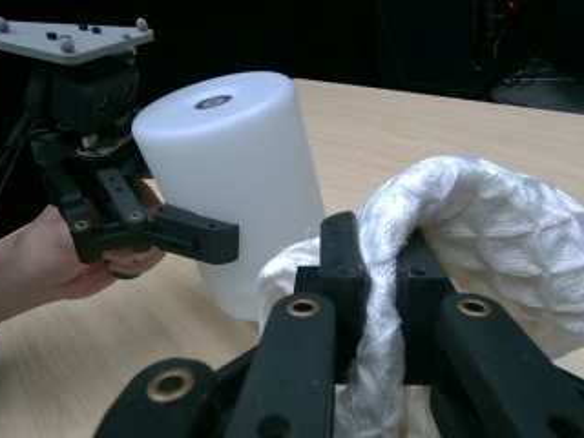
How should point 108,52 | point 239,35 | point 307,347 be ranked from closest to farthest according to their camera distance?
point 307,347 < point 108,52 < point 239,35

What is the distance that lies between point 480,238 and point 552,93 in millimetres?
1934

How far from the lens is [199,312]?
0.330 meters

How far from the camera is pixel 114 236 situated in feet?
0.618

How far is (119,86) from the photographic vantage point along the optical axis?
212 millimetres

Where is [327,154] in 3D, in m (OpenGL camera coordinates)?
(0.045, 0.079, -0.481)

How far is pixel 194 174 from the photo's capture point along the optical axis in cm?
18.2

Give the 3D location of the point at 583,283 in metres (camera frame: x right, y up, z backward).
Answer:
(0.072, -0.016, -0.091)

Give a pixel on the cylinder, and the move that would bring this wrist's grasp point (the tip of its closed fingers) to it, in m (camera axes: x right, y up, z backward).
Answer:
[238, 174], offset (-0.043, 0.029, -0.072)

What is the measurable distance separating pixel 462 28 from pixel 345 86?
3.737ft

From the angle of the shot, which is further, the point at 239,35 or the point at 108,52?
the point at 239,35

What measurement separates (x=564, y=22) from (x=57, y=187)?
1.985 m

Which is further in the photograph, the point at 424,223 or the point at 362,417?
the point at 424,223

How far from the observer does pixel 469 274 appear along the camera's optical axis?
11.7cm

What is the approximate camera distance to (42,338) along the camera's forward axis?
355mm

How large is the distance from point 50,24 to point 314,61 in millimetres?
1413

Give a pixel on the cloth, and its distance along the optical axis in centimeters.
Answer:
[530, 247], 9.4 centimeters

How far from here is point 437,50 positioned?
5.108 feet

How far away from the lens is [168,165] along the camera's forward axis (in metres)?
0.182
